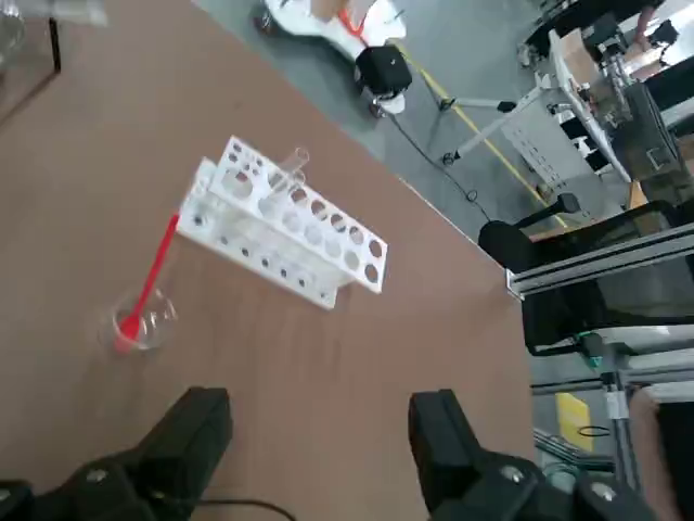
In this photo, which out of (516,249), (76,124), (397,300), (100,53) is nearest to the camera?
(76,124)

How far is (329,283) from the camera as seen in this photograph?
1.660ft

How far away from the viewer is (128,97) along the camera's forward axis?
44.7 centimetres

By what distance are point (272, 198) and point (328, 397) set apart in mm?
250

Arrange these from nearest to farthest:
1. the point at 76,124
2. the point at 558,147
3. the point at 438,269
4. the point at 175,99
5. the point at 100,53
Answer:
the point at 76,124 → the point at 100,53 → the point at 175,99 → the point at 438,269 → the point at 558,147

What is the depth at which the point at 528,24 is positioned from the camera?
5007mm

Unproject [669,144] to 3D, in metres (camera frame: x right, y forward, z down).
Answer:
(1.739, 2.265, -0.654)

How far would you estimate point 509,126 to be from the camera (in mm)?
2336

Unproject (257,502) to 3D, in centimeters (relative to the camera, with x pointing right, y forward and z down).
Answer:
(-8.9, 40.1, 22.8)

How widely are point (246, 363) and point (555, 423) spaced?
251.3 cm

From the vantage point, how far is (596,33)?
2079 millimetres

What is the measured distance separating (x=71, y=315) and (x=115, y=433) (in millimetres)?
107

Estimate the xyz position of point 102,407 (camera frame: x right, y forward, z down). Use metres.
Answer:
(-0.208, 0.348, 0.120)

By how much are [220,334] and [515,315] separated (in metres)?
0.68

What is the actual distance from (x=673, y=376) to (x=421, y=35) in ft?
8.30

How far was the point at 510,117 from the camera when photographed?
2281mm

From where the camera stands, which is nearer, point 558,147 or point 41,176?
point 41,176

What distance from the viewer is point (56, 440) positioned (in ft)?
1.06

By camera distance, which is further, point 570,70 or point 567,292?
point 570,70

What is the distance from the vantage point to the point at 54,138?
386mm

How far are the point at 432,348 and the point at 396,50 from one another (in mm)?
1795

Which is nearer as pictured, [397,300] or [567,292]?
[397,300]

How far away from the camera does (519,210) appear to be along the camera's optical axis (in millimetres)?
3068
